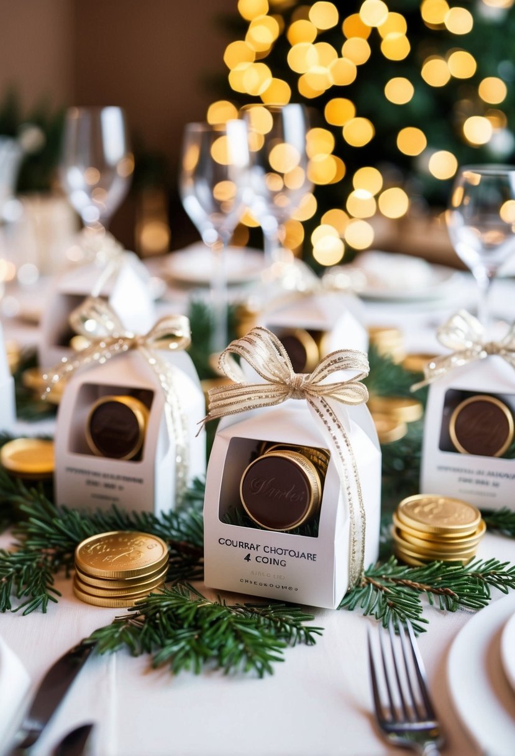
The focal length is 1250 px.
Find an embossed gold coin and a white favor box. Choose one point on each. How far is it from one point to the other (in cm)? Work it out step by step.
Embossed gold coin: at (121, 554), depth ≈ 59.4 cm
White favor box: at (287, 549), depth ≈ 57.6 cm
Gap across the image ≈ 7.9 cm
Depth gap = 59.4 − 57.6 = 1.8 cm
Total distance = √(gap across the image² + depth gap²) = √(7.9² + 1.8²) = 8.1 cm
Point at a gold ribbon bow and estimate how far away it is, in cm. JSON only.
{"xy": [317, 401], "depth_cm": 59.2}
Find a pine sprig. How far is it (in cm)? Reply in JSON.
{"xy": [206, 631], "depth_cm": 54.2}
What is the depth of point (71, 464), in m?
0.665
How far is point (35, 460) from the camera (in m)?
0.704
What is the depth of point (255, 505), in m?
0.582
